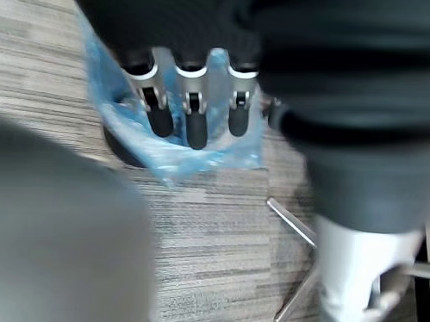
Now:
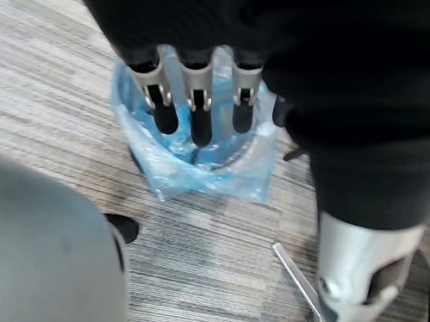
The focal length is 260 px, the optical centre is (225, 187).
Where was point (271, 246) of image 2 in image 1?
[266, 203]
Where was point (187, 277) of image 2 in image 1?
[198, 250]
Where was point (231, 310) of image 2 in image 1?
[244, 268]
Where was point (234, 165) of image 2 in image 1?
[224, 137]
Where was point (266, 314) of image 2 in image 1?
[275, 263]
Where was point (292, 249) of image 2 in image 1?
[285, 200]
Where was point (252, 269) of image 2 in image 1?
[254, 228]
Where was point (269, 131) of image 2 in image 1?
hidden
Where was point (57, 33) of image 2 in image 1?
out of view
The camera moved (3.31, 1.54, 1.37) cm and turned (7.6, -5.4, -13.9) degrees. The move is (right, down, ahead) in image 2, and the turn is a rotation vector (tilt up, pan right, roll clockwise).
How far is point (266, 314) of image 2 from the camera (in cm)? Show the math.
Match in image 1: (275, 263)
Lens distortion: small
Without the rotation = (275, 263) rotated by (-7.6, 5.4, 13.9) degrees = (278, 318)
Shift in x = 278 − 266 = 12 px
Pixels from centre = 278 − 225 = 53 px
Depth = (focal length × move right − pixels from centre × move ahead) / shift = (260 × 3.31 − 53 × 1.37) / 12 = (860.6 − 72.61) / 12 = 787.99 / 12 = 65.7 cm
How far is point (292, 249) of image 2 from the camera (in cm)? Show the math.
Match in image 1: (285, 200)
Lens distortion: small
Without the rotation = (285, 200) rotated by (-7.6, 5.4, 13.9) degrees = (303, 253)
Shift in x = 303 − 292 = 11 px
Pixels from centre = 303 − 225 = 78 px
Depth = (focal length × move right − pixels from centre × move ahead) / shift = (260 × 3.31 − 78 × 1.37) / 11 = (860.6 − 106.86) / 11 = 753.74 / 11 = 68.5 cm
